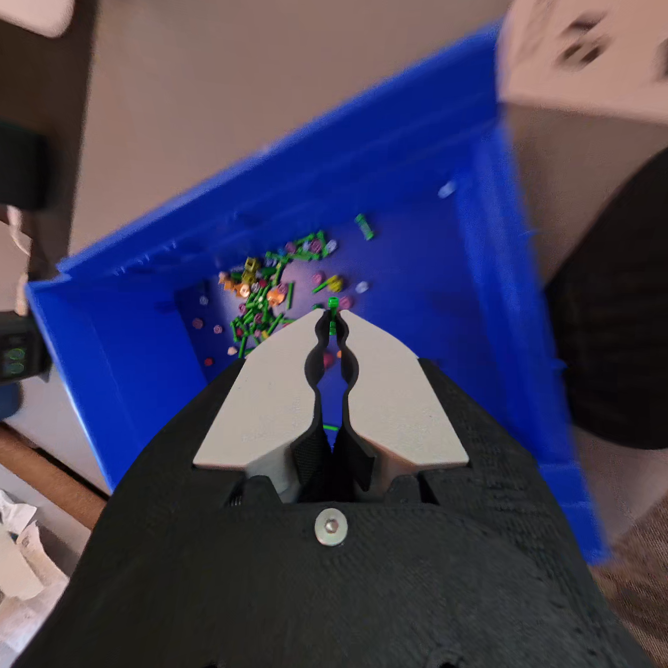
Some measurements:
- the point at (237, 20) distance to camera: 21.1 cm
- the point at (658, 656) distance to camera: 94.2 cm
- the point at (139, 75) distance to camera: 24.0 cm
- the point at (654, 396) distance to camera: 17.4 cm
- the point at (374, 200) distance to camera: 19.4 cm
